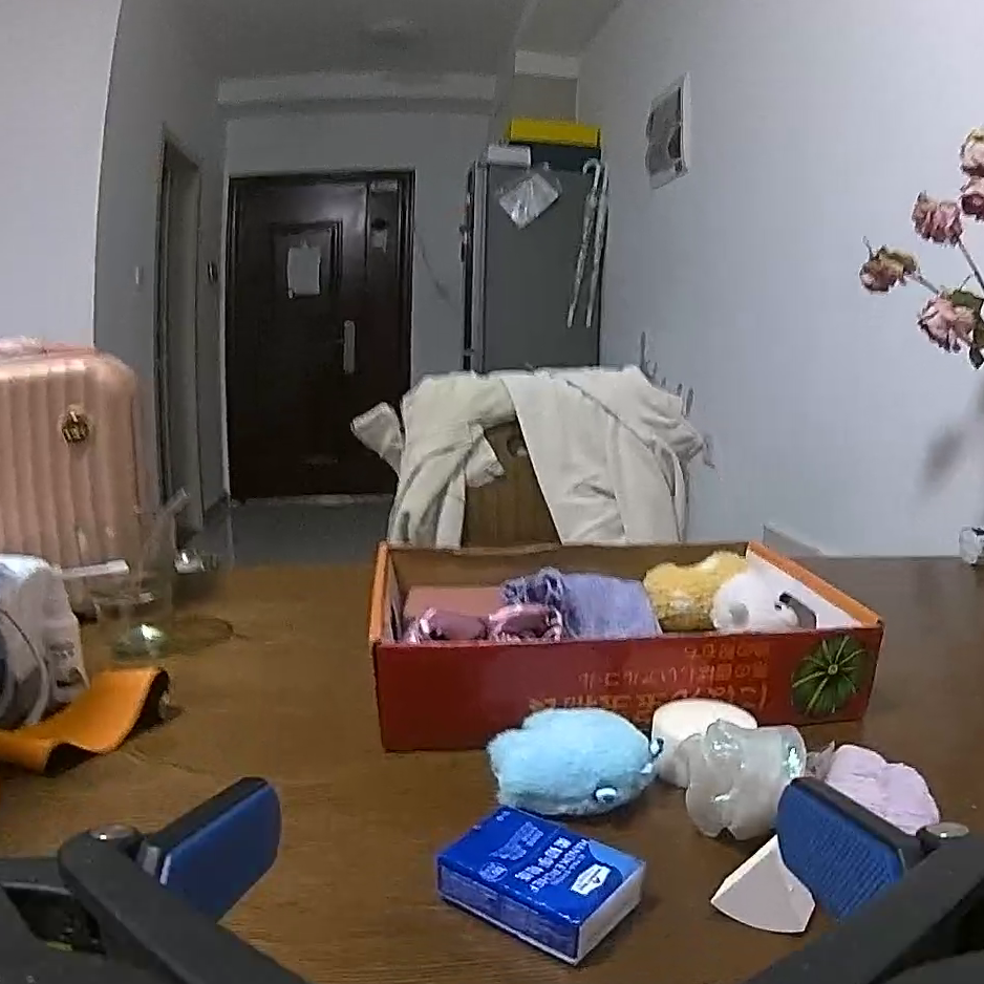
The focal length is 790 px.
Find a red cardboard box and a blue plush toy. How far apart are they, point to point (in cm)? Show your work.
Red cardboard box: at (627, 668), depth ≈ 45.9 cm
Blue plush toy: at (571, 760), depth ≈ 38.9 cm
Gap in the image plane ≈ 5.4 cm
Depth gap = 45.9 - 38.9 = 7.0 cm
Distance = √(gap in the image plane² + depth gap²) = √(5.4² + 7.0²) = 8.8 cm
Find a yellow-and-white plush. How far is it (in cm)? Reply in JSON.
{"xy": [719, 591], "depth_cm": 61.6}
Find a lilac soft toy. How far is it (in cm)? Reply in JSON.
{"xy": [881, 785], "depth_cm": 35.0}
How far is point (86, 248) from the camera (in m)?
2.27
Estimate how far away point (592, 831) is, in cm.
38.4
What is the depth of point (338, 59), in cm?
355.6
